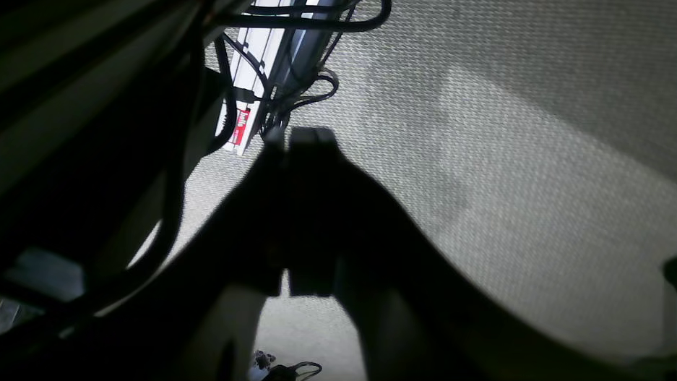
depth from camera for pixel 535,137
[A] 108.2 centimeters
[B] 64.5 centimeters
B
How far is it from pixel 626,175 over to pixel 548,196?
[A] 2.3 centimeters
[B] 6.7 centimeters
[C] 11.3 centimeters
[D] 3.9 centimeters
C
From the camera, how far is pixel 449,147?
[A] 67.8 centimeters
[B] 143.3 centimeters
A
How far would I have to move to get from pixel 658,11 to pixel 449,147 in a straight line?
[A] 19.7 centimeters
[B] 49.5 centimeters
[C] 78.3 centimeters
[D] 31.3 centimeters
D
